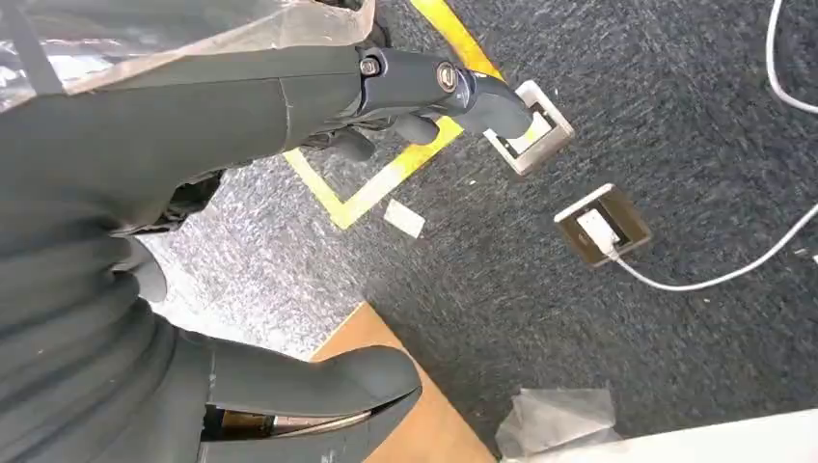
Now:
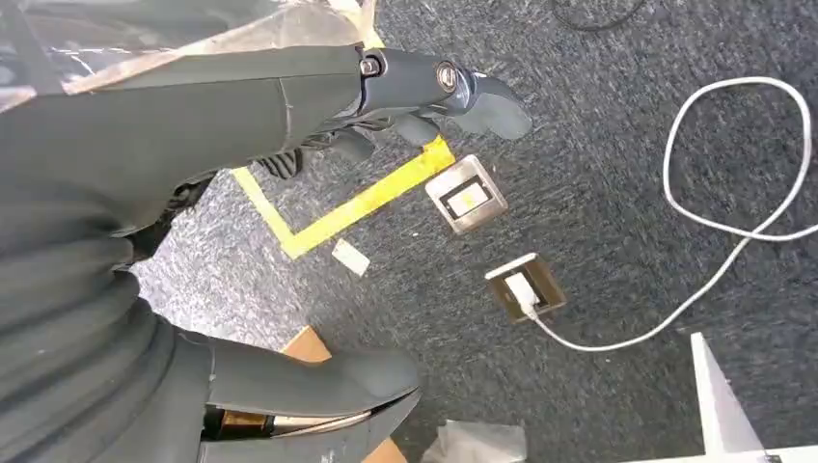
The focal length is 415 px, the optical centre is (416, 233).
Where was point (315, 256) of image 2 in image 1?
[367, 222]
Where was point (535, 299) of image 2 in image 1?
[615, 237]
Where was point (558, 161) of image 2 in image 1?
[632, 70]
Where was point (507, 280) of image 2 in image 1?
[580, 219]
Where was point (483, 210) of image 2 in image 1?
[547, 143]
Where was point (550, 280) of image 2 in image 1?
[630, 212]
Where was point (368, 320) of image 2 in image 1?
[427, 287]
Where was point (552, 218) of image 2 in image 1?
[628, 139]
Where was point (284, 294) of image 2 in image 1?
[337, 270]
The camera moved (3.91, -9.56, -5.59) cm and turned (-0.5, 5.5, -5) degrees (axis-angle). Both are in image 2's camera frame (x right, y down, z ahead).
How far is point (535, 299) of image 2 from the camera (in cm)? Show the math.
Match in image 1: (615, 237)
Lens distortion: small
Without the rotation = (615, 237) rotated by (0.5, -5.5, 5) degrees = (567, 248)
Shift in y = 248 - 299 = -51 px
Pixels from centre = 248 - 233 = 15 px
Depth = (focal length * move down - pixels from centre * move ahead) / shift = (415 * (-9.56) - 15 * (-5.59)) / (-51) = (-3967.4 - (-83.85)) / (-51) = -3883.55 / (-51) = 76.1 cm
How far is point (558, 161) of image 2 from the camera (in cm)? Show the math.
Match in image 1: (632, 70)
Lens distortion: small
Without the rotation = (632, 70) rotated by (0.5, -5.5, 5) degrees = (597, 90)
Shift in y = 90 - 161 = -71 px
Pixels from centre = 90 - 233 = -143 px
Depth = (focal length * move down - pixels from centre * move ahead) / shift = (415 * (-9.56) - (-143) * (-5.59)) / (-71) = (-3967.4 - 799.37) / (-71) = -4766.77 / (-71) = 67.1 cm
